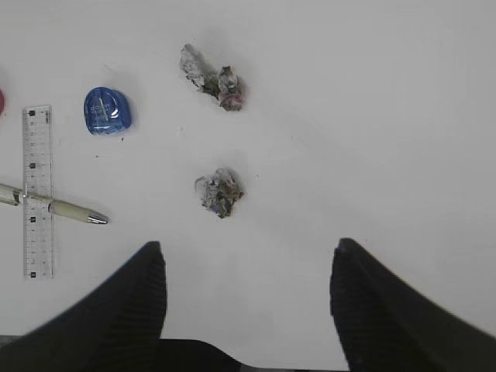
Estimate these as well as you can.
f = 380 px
Along the approach axis, how far is the blue pencil sharpener ahead of the jaws? Answer in inches. Just the number.
9.0
Let me know the depth of the ruler. Answer in inches. Just the number.
14.3
right shift needed to reach the blue pencil sharpener?
No.
can u tell if the ruler is left or right of gripper
left
